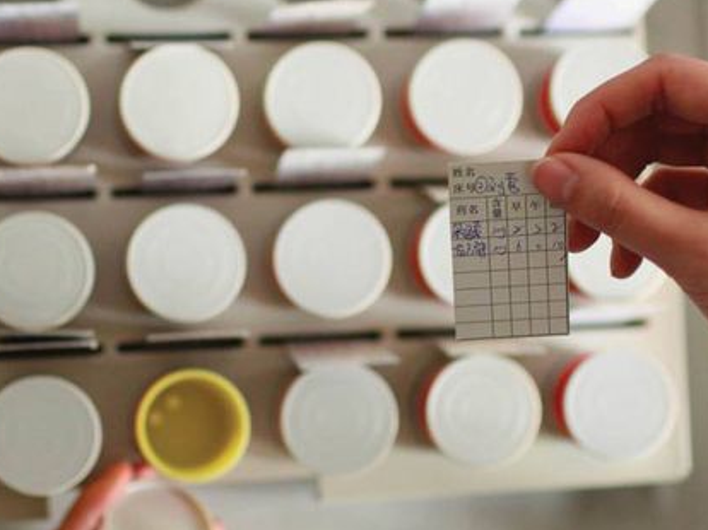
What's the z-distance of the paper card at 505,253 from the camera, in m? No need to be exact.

about 0.52 m

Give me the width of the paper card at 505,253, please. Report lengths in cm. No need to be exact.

about 4 cm

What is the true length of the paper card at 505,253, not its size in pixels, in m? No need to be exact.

about 0.06 m

